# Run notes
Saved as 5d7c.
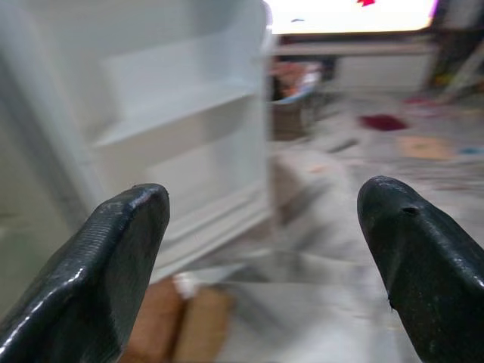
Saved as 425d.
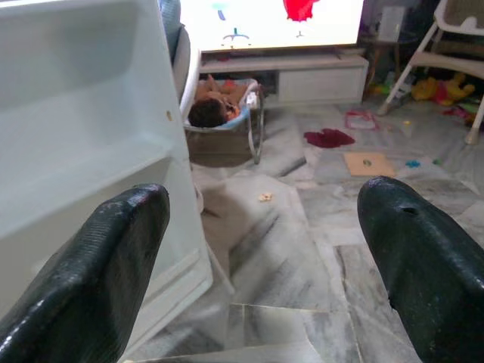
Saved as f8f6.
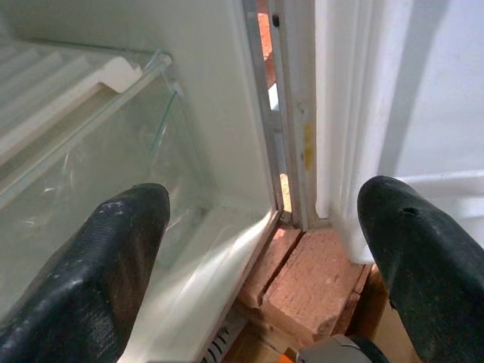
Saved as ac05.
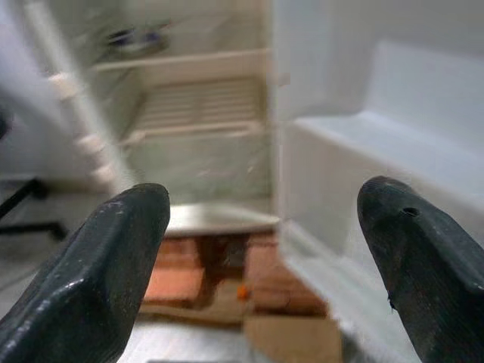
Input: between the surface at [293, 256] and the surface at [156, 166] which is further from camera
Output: The surface at [156, 166] is more distant.
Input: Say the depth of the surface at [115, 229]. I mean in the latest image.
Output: Close to 0.066 m.
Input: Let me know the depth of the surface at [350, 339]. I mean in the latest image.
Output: The camera is 0.809 m from the surface at [350, 339].
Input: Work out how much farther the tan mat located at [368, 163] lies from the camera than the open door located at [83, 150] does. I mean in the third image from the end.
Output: 1.097 m farther.
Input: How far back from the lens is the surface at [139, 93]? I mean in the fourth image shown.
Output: I'd say 0.855 m.
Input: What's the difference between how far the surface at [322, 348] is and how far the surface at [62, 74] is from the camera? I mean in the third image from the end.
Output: It's 0.471 m deeper.
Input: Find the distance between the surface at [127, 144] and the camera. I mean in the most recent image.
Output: Maybe 0.762 m.
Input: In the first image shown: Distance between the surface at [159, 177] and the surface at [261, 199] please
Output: About 0.270 m apart.
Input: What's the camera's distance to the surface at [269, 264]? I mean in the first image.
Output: About 1.035 m from the camera.
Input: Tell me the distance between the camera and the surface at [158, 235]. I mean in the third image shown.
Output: The surface at [158, 235] sits about 0.091 m away.
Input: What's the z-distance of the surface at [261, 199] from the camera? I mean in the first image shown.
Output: Estimated at 0.797 m.
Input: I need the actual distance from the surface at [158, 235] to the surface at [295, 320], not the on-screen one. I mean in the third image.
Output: Roughly 0.338 m in a straight line.
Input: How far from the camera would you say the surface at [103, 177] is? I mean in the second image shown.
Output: Approximately 0.416 m.
